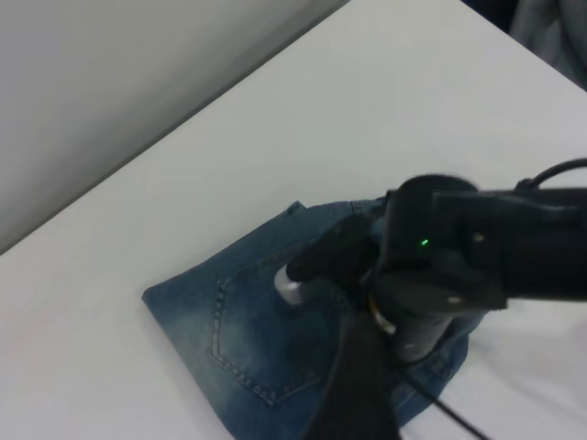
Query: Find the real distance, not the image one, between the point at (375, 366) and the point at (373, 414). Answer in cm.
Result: 1.5 cm
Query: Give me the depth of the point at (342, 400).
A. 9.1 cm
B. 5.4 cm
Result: A
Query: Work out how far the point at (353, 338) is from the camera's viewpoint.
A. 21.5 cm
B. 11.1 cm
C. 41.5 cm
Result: B
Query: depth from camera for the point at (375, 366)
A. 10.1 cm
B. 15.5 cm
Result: A
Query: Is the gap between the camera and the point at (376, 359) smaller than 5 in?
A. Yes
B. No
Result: A
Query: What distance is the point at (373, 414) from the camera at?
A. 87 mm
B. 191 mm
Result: A
